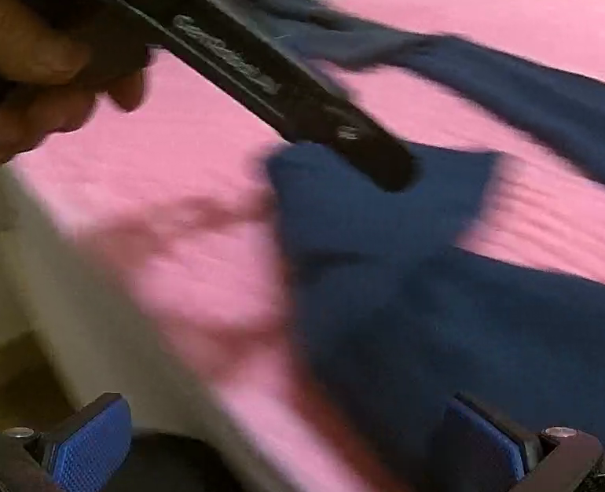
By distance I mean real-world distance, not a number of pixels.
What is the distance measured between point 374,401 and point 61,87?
0.174 meters

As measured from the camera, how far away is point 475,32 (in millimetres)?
717

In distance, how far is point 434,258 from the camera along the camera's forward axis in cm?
28.9

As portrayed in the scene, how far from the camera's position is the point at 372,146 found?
0.226m

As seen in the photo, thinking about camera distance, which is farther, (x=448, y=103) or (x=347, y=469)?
(x=448, y=103)

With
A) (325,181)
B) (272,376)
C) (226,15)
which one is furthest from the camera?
(325,181)

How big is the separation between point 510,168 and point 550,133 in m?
0.071

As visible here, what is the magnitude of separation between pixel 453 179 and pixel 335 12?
0.400 m

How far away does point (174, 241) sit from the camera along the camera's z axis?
0.327 meters

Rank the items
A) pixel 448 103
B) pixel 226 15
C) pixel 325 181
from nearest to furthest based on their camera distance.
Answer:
pixel 226 15 → pixel 325 181 → pixel 448 103

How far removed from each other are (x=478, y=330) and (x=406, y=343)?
3.3 cm

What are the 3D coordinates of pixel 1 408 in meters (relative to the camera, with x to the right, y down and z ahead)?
(-0.564, 0.303, 0.983)

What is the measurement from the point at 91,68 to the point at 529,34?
0.668 meters

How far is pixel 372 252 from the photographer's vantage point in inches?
11.54

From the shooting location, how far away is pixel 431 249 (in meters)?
0.295

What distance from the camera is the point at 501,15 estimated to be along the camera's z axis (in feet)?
2.643

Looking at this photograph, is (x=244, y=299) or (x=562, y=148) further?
(x=562, y=148)

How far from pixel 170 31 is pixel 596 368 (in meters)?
0.206

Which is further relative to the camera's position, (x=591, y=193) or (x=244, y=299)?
(x=591, y=193)

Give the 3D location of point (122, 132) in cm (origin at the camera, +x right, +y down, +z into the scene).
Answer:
(-15.4, -9.8, 48.5)

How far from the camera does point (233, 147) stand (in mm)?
432

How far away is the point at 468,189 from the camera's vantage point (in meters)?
0.360

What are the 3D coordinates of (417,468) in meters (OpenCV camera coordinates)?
(0.040, 0.075, 0.189)
